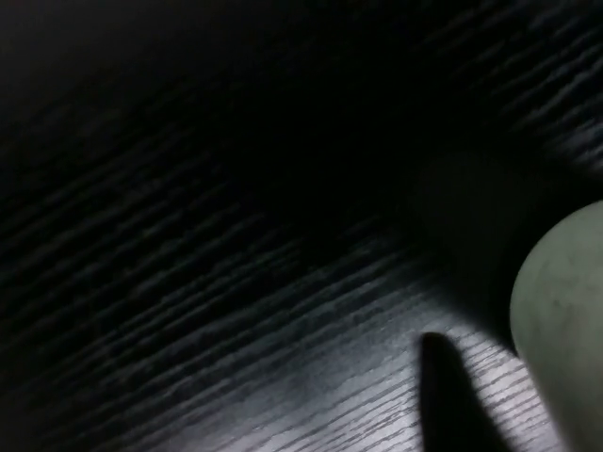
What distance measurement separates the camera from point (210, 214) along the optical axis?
0.16 meters

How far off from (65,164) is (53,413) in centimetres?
7.2

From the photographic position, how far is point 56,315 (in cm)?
16.1

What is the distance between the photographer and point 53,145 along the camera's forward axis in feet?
0.51

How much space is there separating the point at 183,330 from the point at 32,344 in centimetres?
4.1

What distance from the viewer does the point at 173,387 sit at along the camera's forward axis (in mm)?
168

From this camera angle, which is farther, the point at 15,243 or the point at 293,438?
the point at 293,438

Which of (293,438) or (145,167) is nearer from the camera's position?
(145,167)

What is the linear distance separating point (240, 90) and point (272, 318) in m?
0.07

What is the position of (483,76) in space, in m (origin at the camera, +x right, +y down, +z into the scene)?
(0.050, -0.043, 0.161)

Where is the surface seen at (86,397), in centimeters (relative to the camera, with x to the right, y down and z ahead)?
(-6.2, 4.8, 16.6)

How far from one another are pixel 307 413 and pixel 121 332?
0.06 metres

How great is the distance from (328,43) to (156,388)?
0.358 ft

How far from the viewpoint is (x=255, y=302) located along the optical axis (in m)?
0.17

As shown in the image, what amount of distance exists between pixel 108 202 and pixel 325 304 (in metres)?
0.07

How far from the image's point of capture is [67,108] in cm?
15.3

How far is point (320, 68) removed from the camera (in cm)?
15.5

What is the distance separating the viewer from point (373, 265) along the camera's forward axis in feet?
0.55

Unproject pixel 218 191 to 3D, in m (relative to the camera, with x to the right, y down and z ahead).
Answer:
(-0.024, -0.011, 0.159)

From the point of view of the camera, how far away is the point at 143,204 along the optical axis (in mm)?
158
